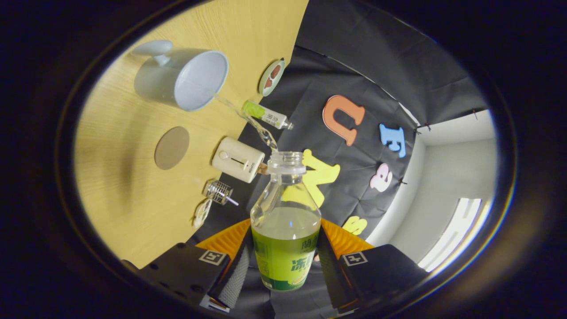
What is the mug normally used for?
Drinking hot drinks
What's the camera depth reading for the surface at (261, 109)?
468 millimetres
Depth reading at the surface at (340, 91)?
733 millimetres
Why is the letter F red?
The letter F is actually blue, not red.
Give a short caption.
Gripper holding a bottle near a table
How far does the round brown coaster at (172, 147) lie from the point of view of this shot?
263 millimetres
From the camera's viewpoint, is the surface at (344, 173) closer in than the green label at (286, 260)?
no
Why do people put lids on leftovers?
Lids help keep the food fresh and stop it from drying out or spilling.
